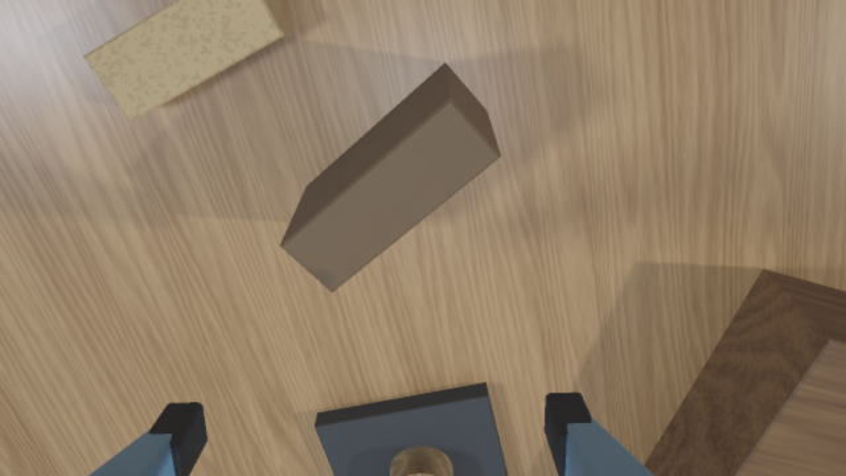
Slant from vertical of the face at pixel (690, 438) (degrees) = 0 degrees
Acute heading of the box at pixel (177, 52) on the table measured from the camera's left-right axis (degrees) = 27 degrees
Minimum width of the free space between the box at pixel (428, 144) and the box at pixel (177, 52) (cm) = 4 cm
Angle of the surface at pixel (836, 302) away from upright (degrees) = 0 degrees
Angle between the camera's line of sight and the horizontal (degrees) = 64 degrees
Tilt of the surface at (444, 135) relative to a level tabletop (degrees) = 0 degrees
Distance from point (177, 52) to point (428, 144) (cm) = 9 cm
